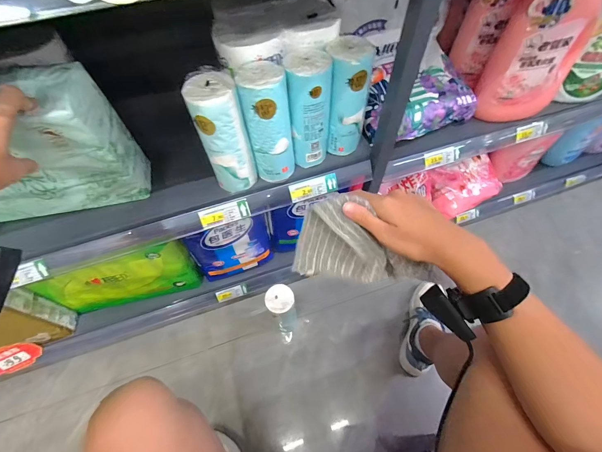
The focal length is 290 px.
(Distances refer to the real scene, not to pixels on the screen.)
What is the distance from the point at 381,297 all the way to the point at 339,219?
0.657 meters

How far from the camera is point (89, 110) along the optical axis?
1.314 feet

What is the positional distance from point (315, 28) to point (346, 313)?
0.802m

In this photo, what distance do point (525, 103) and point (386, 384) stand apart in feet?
2.525

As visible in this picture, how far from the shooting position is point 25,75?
387 mm

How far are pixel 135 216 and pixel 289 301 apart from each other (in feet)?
1.345

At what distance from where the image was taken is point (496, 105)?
65.5cm

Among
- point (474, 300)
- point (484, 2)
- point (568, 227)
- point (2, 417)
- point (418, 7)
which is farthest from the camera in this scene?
point (568, 227)

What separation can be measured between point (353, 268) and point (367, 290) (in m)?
0.562

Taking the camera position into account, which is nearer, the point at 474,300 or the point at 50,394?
the point at 474,300

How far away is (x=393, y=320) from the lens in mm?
846

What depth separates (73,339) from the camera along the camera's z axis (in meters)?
0.779

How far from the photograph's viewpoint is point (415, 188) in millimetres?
832

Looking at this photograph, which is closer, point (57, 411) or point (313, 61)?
point (313, 61)

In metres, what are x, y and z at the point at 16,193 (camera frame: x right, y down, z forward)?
(-0.477, -0.054, 0.475)

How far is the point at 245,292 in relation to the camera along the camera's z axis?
0.860 m

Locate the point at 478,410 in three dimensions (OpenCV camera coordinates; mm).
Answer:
(218, 228, 361)

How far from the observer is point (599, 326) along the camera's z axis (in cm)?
99.2

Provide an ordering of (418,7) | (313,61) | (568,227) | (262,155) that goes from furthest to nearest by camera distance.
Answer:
(568,227)
(262,155)
(313,61)
(418,7)

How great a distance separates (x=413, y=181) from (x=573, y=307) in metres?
0.746

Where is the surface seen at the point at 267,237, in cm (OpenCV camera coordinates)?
(-9.4, 3.2, 80.8)

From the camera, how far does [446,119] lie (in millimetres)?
662
